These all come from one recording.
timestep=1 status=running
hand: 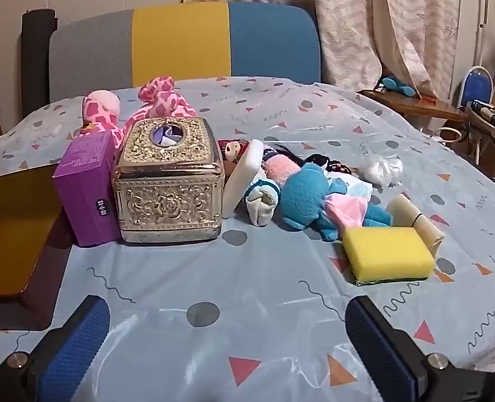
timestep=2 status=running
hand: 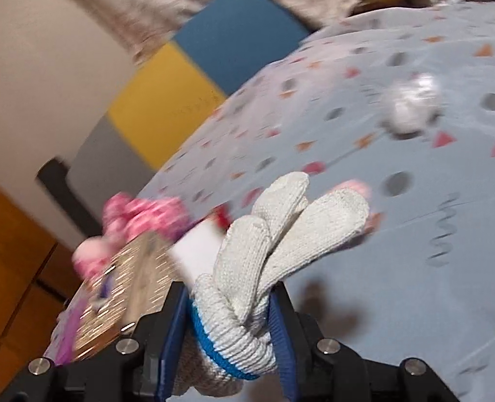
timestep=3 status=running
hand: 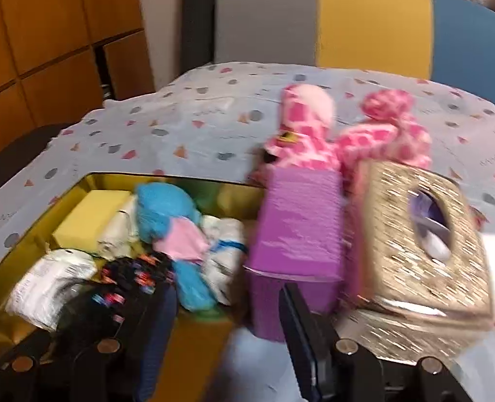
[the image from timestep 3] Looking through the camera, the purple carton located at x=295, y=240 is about 0.20 m away.
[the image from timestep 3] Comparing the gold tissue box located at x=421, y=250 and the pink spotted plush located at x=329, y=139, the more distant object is the pink spotted plush.
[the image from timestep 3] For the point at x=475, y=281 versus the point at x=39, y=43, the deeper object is the point at x=39, y=43.
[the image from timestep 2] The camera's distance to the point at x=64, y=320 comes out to 0.78 m.
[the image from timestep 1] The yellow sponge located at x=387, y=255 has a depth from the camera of 0.30 m.
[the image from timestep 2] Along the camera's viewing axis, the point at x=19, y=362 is 0.83 m out.
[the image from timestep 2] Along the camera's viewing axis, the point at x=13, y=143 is 1.22 m out.
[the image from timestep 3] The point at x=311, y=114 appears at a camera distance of 0.33 m.
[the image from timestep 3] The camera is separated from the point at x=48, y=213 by 0.32 m.
